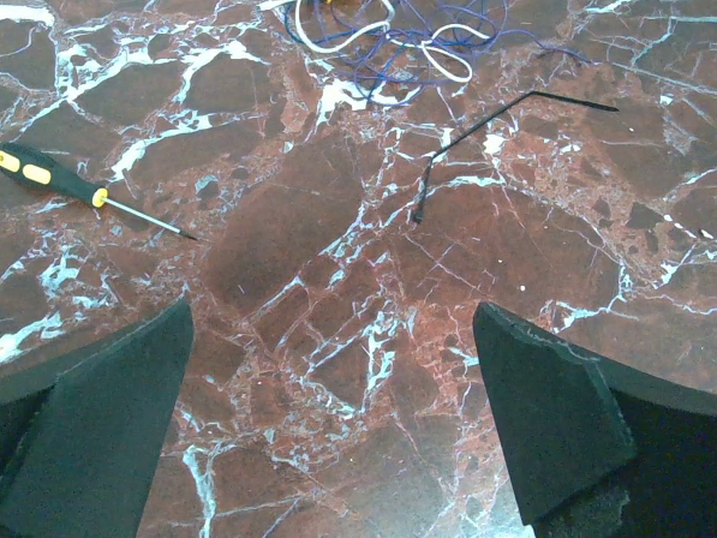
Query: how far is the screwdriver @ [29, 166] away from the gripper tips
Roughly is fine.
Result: approx. 278 millimetres
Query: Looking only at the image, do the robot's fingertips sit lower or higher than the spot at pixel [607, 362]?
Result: higher
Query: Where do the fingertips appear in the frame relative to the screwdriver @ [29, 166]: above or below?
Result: below
